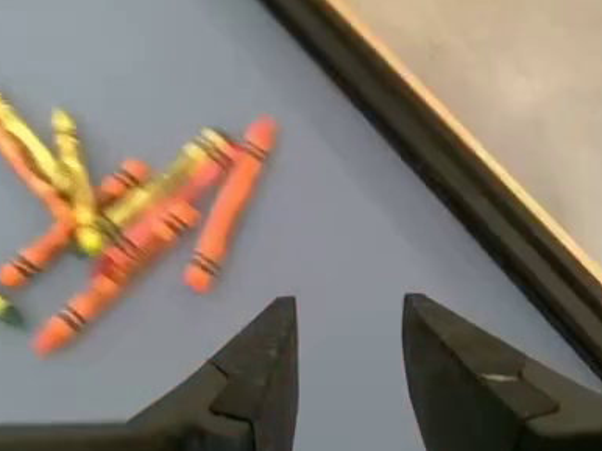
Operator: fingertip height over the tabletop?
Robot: approximately 11.3 cm
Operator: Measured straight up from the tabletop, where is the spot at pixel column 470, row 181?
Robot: approximately 1.5 cm
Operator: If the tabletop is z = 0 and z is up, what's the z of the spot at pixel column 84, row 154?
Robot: approximately 0.0 cm
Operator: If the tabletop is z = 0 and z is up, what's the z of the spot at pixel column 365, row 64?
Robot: approximately 1.6 cm
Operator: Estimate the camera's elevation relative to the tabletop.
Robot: approximately 22.2 cm
